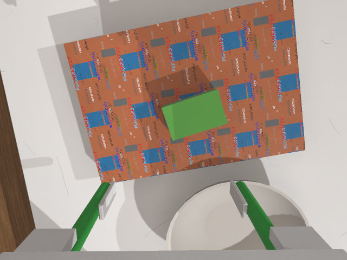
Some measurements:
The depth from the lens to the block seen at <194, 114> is 22.7 cm.
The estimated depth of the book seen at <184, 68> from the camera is 23.8 cm.
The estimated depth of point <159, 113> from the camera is 24.8 cm.
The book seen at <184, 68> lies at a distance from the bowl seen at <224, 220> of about 19.4 cm.
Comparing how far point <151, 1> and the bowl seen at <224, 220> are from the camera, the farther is the bowl seen at <224, 220>.
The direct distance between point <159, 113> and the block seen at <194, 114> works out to 4.1 cm.
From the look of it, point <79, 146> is 28.7 cm from the camera.
